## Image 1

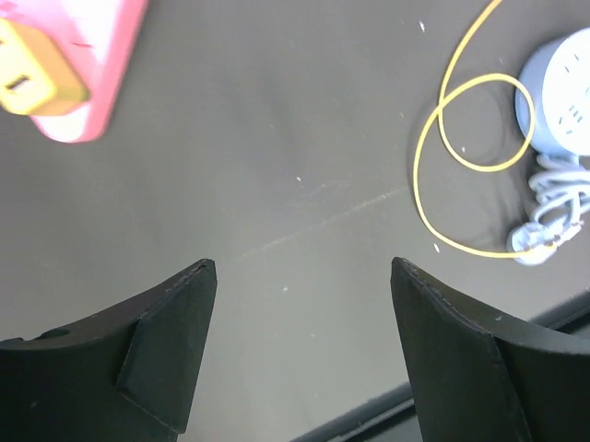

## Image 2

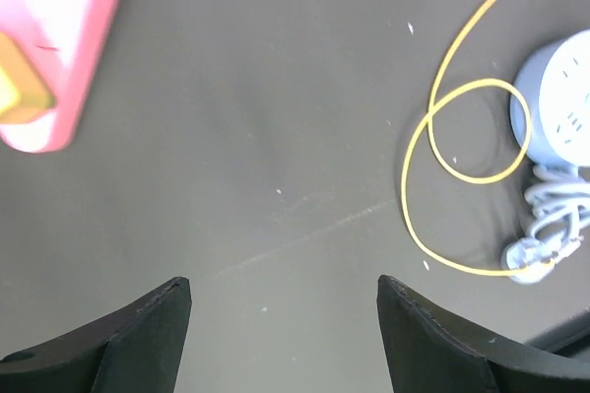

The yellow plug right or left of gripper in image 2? left
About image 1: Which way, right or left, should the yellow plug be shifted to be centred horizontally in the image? right
